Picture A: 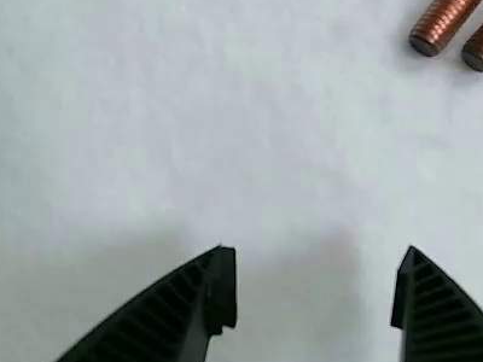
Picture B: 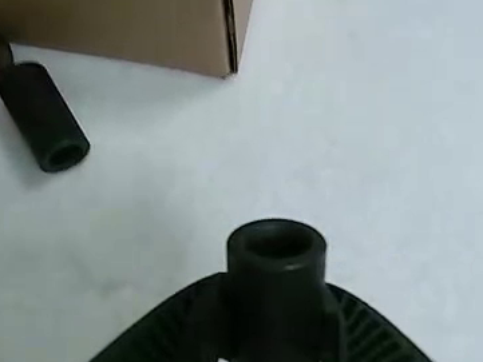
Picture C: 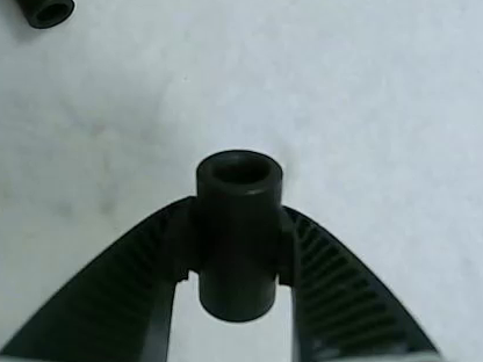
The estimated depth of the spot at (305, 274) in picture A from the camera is 140 mm.
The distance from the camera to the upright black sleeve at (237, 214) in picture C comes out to 119 mm.
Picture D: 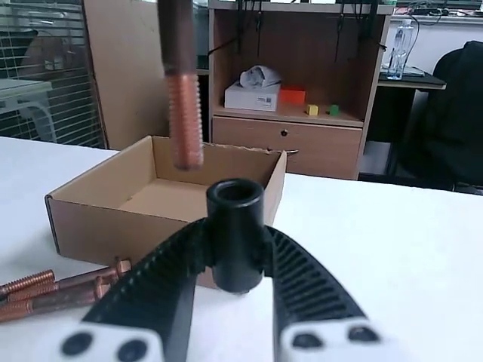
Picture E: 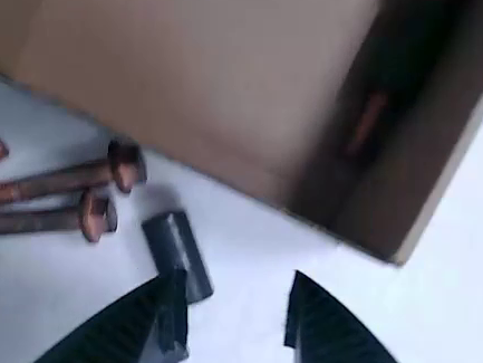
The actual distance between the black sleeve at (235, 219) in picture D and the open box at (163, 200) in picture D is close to 250 mm.
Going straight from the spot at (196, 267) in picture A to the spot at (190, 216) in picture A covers 29 mm.
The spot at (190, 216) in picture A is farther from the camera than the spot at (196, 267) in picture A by 27 mm.
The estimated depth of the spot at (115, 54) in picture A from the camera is 158 mm.
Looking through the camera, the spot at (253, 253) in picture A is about 143 mm away.
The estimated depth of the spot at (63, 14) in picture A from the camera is 162 mm.
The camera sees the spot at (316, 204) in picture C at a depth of 193 mm.
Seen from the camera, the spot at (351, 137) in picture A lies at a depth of 144 mm.
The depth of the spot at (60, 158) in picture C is 195 mm.
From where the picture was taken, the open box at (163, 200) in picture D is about 352 mm away.
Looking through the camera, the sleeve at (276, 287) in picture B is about 116 mm away.
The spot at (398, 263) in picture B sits 199 mm from the camera.
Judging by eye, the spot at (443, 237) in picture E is 199 mm from the camera.
